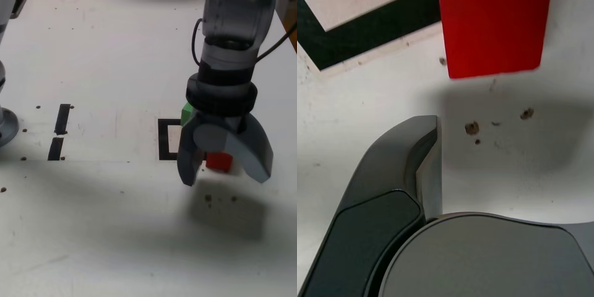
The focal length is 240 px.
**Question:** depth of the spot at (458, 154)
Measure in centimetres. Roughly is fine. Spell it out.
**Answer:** twenty centimetres

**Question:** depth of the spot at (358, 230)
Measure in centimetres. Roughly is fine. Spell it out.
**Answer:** seven centimetres

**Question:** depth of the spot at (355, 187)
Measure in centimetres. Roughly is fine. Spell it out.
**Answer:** eight centimetres

